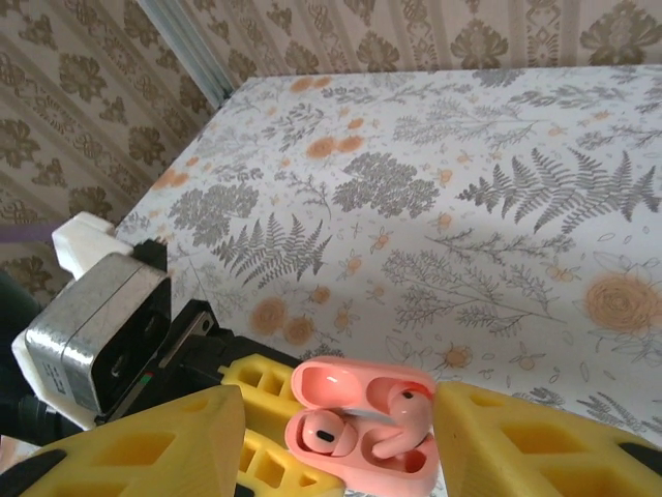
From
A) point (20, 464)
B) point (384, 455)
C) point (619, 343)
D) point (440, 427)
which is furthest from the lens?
point (619, 343)

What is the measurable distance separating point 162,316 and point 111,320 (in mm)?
31

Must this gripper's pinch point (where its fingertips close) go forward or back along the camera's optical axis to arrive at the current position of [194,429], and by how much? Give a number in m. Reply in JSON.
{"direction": "back", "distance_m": 0.023}

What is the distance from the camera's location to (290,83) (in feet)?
2.178

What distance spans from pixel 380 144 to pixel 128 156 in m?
0.457

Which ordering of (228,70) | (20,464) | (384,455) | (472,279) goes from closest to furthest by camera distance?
(20,464) → (384,455) → (472,279) → (228,70)

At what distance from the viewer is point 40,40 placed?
0.561 meters

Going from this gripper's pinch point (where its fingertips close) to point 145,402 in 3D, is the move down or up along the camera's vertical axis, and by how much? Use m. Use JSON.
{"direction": "down", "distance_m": 0.028}

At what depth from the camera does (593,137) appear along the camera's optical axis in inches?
14.60

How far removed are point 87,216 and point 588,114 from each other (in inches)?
17.00

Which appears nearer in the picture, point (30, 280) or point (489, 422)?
point (489, 422)

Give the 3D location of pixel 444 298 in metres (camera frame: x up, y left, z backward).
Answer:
(-0.042, -0.092, -0.336)

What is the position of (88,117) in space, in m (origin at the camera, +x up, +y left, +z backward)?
(0.205, 0.386, -0.627)

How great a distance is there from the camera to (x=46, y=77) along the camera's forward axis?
574 mm

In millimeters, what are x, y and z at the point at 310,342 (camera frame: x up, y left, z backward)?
(-84, 21, -361)

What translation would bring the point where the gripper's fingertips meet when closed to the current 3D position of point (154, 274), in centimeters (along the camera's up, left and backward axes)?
(2.6, 6.4, -4.7)

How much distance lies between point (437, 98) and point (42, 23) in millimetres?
553

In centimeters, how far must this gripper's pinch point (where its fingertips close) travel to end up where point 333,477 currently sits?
7.8

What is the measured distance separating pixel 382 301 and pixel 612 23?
0.357 meters

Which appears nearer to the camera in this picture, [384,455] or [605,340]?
[384,455]

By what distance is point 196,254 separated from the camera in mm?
499

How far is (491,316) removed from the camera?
311mm

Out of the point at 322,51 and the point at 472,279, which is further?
the point at 322,51

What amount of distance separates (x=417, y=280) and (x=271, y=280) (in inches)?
6.07

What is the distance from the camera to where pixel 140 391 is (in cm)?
16.9

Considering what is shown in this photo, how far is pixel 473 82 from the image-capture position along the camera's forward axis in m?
0.484

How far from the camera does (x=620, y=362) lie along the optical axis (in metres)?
0.261
